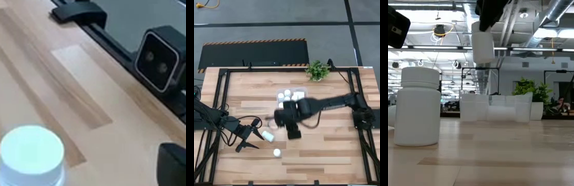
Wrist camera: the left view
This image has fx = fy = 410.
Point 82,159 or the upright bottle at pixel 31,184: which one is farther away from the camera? Point 82,159.
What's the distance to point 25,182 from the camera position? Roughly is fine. Roughly 212 mm.
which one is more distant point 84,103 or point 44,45 Point 44,45.
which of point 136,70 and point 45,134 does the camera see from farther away Point 136,70.
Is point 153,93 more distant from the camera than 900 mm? No.
